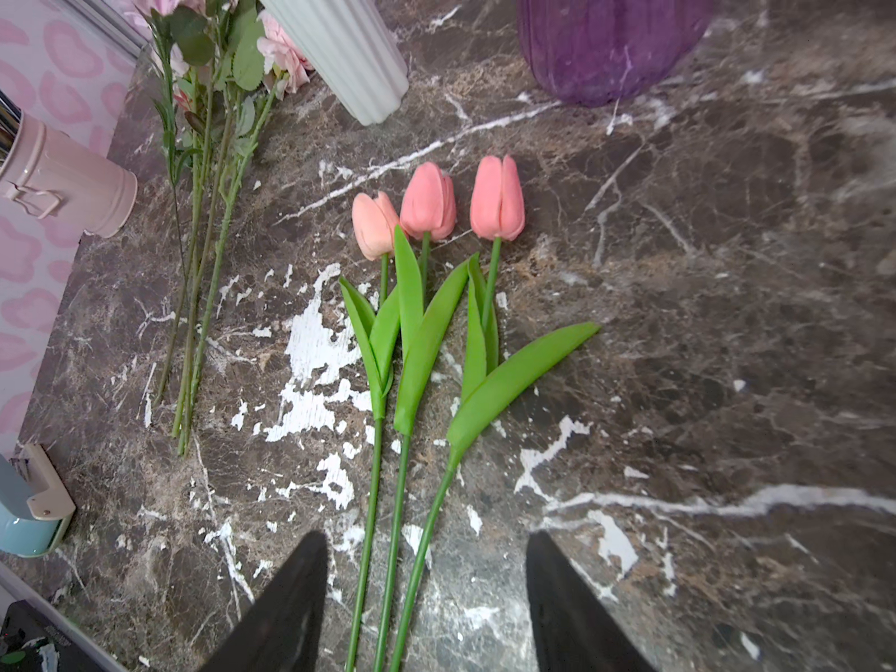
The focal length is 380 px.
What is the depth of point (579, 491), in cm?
19.4
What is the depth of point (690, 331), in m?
0.188
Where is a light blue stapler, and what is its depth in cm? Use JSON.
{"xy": [21, 509], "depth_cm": 36.6}
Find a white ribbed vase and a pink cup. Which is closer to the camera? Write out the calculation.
White ribbed vase: at (342, 36), depth: about 25.6 cm
Pink cup: at (65, 183), depth: about 43.2 cm
Comparison: 25.6 < 43.2
Closer to the camera: white ribbed vase
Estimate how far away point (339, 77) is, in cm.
28.1
